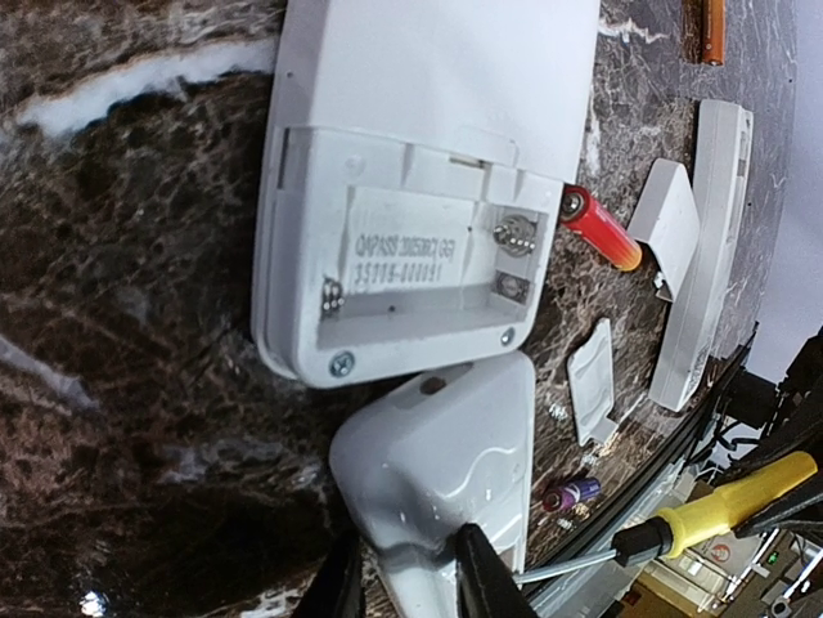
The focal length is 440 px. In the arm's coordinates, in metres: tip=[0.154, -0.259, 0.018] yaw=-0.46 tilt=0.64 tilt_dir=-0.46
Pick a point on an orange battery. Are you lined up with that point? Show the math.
Orange battery: pixel (584, 215)
Where the gripper would land if lowered vertically: (411, 544)
Error right in the image: about 0.053 m
Error up in the image: about 0.066 m
Image right, in the arm's axes = (cos(yaw), sin(yaw)) = (cos(-0.46), sin(-0.46)) = (0.896, -0.444)
Image up, in the arm's axes = (-sin(yaw), cos(yaw)) = (0.444, 0.896)
Move = error right * image right + error up * image up = 0.053 * (0.896, -0.444) + 0.066 * (0.444, 0.896) = (0.077, 0.036) m
New position = tip + move = (0.154, -0.259) + (0.077, 0.036) = (0.231, -0.223) m
Length of the move = sqrt(0.077^2 + 0.036^2) = 0.085 m
Lined up (within 0.02 m)? 0.085 >= 0.02, so no
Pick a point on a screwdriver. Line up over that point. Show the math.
Screwdriver: pixel (678, 528)
Where the gripper would land if lowered vertically: (411, 544)
Error right in the image: about 0.079 m
Error up in the image: about -0.028 m (as if seen from straight overhead; perspective puts the point's pixel above the landing spot)
Image right, in the arm's axes = (cos(yaw), sin(yaw)) = (cos(-0.46), sin(-0.46)) = (0.896, -0.444)
Image up, in the arm's axes = (-sin(yaw), cos(yaw)) = (0.444, 0.896)
Move = error right * image right + error up * image up = 0.079 * (0.896, -0.444) + (-0.028) * (0.444, 0.896) = (0.058, -0.060) m
New position = tip + move = (0.154, -0.259) + (0.058, -0.060) = (0.212, -0.319) m
Length of the move = sqrt(0.058^2 + (-0.060)^2) = 0.083 m
Already lined up (within 0.02 m)? 0.083 >= 0.02, so no
